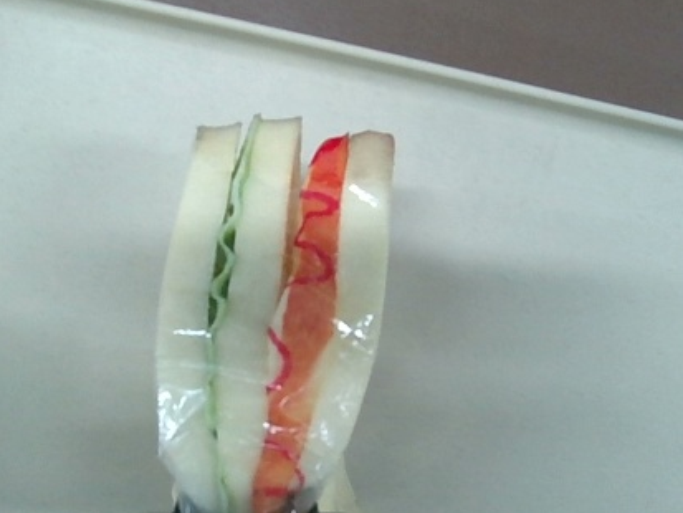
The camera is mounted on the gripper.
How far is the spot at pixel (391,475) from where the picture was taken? ~25.7 cm
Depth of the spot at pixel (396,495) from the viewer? ~25.9 cm
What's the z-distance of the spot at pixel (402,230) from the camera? ~24.1 cm
